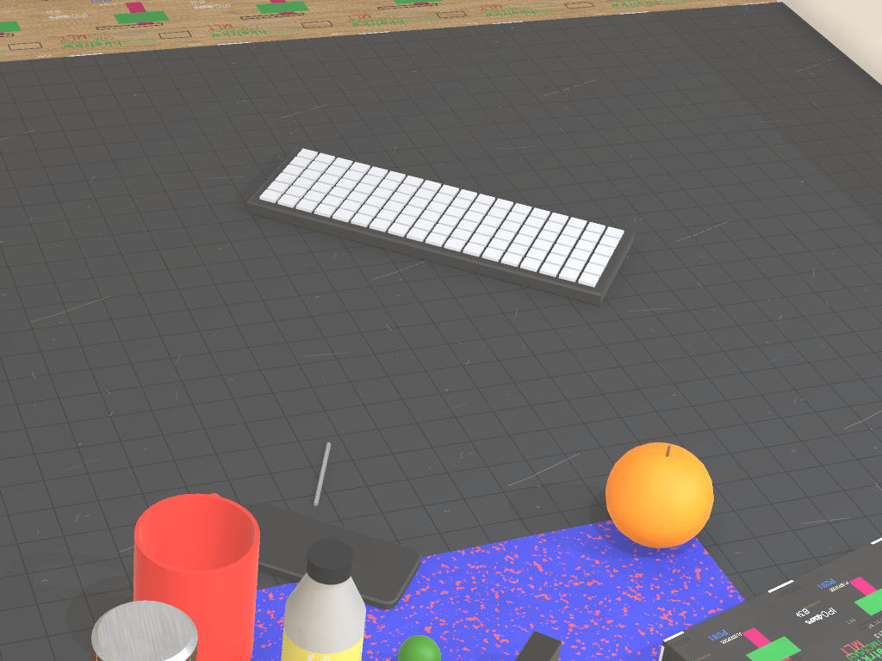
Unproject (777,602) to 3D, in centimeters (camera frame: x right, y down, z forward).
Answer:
(25.0, 20.3, 145.7)

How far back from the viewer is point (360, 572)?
146.5 cm

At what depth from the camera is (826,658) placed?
1411mm

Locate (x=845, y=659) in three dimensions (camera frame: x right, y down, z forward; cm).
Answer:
(29.2, 23.8, 141.2)

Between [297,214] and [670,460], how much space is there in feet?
1.76

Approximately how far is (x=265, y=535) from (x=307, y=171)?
55.7 centimetres

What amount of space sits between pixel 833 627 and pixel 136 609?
52.3 cm

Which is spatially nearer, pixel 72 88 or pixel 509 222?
pixel 509 222

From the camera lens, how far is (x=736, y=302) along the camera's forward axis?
1.86 m

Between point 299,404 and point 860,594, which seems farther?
point 299,404

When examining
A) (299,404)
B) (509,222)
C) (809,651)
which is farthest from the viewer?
(509,222)

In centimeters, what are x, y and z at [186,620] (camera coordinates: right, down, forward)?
(-16.1, 18.4, 123.7)

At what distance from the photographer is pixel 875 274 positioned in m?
1.93

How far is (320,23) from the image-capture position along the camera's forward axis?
424.2 cm

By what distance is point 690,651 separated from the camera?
140.2cm

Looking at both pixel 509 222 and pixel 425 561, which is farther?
pixel 509 222

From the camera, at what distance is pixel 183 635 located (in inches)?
48.27

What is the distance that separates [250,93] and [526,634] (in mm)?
872

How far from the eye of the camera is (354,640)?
1275 millimetres

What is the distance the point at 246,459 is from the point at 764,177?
74.9 centimetres

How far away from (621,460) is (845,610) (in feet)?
0.67

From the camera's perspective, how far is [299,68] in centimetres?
217.7

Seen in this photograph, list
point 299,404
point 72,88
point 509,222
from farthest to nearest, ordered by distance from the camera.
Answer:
point 72,88 → point 509,222 → point 299,404
